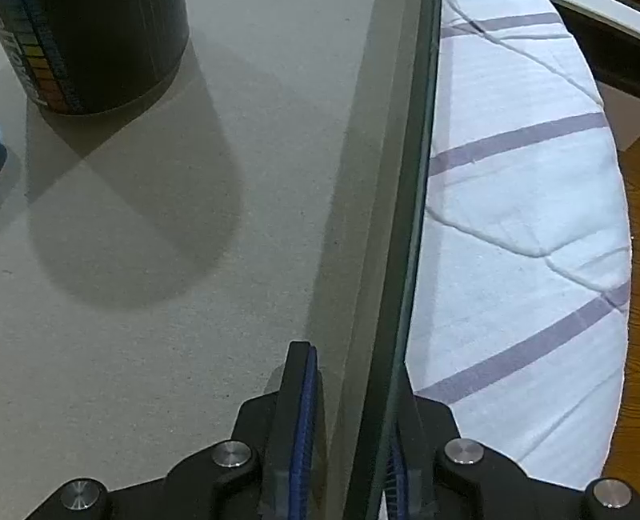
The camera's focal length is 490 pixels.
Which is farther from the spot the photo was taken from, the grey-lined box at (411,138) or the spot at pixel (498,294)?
the spot at pixel (498,294)
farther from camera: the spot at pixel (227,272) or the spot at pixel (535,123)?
the spot at pixel (535,123)
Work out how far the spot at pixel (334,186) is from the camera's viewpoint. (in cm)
15.5 cm
